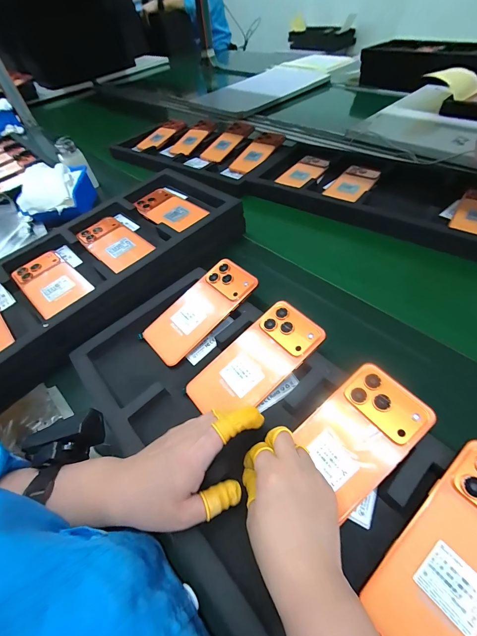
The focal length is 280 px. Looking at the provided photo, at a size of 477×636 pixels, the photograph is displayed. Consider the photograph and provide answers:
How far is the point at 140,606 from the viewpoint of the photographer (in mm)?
171

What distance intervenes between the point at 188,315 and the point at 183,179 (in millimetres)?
325

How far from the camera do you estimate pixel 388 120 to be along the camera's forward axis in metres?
0.783

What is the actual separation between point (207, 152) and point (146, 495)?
800 millimetres

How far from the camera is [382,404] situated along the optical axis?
265mm

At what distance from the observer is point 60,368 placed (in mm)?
381

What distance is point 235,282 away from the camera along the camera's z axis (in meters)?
0.385

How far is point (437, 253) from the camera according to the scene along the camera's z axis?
1.550 ft

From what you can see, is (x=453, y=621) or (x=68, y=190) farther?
(x=68, y=190)

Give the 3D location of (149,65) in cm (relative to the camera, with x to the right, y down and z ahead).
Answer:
(-52.5, -148.0, 163.5)

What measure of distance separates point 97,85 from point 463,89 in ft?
5.204

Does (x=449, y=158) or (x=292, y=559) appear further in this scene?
(x=449, y=158)

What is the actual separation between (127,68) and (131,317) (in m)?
1.746

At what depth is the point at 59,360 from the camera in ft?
1.234

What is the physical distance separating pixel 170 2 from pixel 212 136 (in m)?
1.679

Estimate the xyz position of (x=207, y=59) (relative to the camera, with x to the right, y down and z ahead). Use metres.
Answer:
(-0.161, -1.322, 1.424)

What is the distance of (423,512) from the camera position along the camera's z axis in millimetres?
222

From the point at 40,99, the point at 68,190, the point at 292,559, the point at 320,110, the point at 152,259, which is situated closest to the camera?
the point at 292,559

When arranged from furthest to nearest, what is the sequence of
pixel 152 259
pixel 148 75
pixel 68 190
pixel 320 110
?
pixel 148 75
pixel 320 110
pixel 68 190
pixel 152 259

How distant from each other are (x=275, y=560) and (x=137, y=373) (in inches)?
10.14

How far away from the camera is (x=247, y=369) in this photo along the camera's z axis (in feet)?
1.048

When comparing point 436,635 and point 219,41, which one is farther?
point 219,41

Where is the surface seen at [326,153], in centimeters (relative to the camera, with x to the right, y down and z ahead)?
(21.1, -39.4, 66.7)
